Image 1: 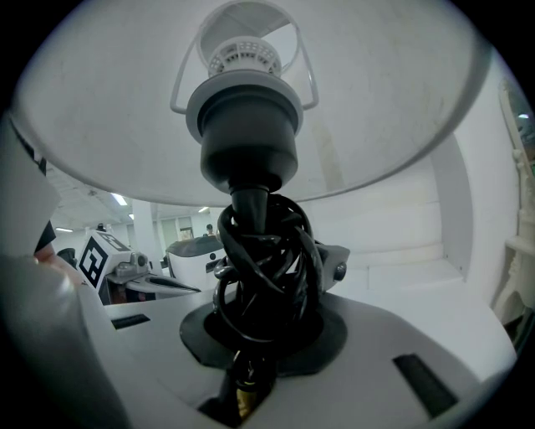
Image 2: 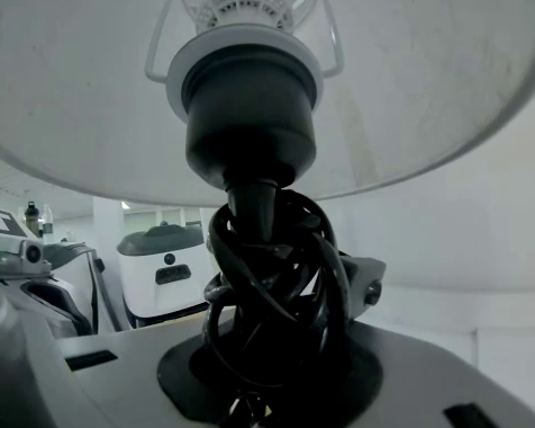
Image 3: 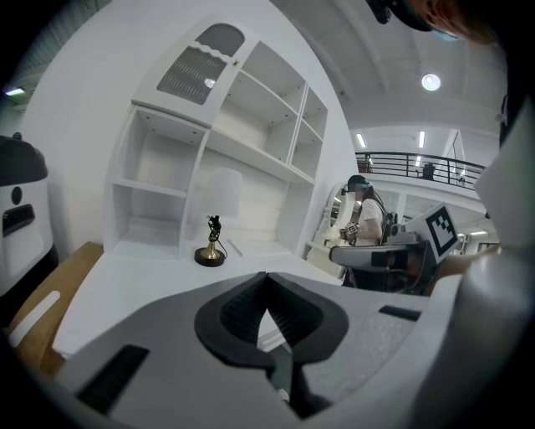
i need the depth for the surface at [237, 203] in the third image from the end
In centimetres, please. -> 8.0 centimeters
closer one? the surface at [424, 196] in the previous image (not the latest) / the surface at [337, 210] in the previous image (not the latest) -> The surface at [424, 196] in the previous image (not the latest)
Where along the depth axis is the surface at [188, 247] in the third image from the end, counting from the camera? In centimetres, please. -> 84.3 centimeters
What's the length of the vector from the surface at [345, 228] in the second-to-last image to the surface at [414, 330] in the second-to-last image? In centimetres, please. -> 26.9 centimeters
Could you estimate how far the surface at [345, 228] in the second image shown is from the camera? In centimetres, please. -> 37.5 centimeters
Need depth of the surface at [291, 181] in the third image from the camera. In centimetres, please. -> 88.4 centimeters
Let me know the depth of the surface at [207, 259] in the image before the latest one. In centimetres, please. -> 86.7 centimeters
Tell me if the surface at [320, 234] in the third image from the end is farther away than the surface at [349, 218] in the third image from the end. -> Yes
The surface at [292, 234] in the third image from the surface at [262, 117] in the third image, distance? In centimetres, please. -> 81.1 centimeters
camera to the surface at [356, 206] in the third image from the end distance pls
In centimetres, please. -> 55.9 centimeters
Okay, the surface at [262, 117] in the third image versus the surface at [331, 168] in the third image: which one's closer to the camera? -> The surface at [262, 117] in the third image
